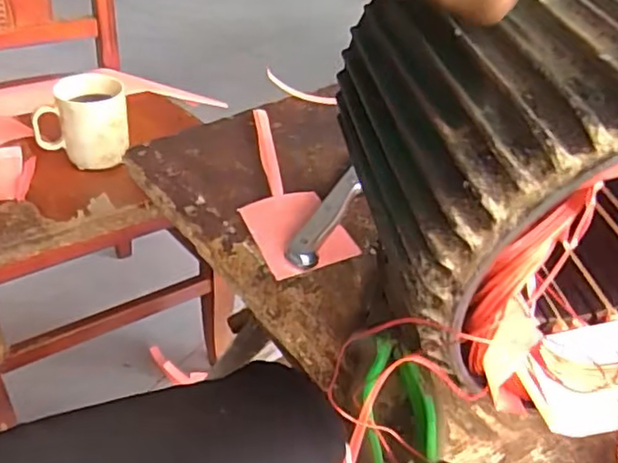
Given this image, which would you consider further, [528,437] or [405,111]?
[528,437]

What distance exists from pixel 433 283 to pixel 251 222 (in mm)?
257

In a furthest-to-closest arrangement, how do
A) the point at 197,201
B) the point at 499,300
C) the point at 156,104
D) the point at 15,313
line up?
the point at 15,313 → the point at 156,104 → the point at 197,201 → the point at 499,300

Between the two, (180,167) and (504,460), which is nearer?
(504,460)

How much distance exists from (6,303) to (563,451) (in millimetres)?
1105

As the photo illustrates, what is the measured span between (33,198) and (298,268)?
17.96 inches

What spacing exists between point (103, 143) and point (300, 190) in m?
0.361

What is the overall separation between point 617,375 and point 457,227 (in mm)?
141

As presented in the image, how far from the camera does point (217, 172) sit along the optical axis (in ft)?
1.750

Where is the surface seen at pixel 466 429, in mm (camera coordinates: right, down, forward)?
(91, 114, 353)

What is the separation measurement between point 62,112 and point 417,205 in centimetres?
62.1

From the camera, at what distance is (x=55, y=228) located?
2.311ft

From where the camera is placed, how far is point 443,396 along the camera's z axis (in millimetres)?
367

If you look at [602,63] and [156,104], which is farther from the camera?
[156,104]

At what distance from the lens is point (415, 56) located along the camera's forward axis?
1.006 feet

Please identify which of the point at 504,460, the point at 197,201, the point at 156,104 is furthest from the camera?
the point at 156,104

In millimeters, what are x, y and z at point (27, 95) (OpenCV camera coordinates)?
(-425, -206, 925)

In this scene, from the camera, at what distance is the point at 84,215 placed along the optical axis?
0.728 meters

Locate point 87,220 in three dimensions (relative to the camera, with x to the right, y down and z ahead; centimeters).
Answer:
(-26.2, -1.4, 72.6)

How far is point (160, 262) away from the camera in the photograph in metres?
1.318

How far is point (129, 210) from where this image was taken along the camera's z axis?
749 millimetres

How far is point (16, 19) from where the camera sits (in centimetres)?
95.7

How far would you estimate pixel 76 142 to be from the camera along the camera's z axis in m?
0.769
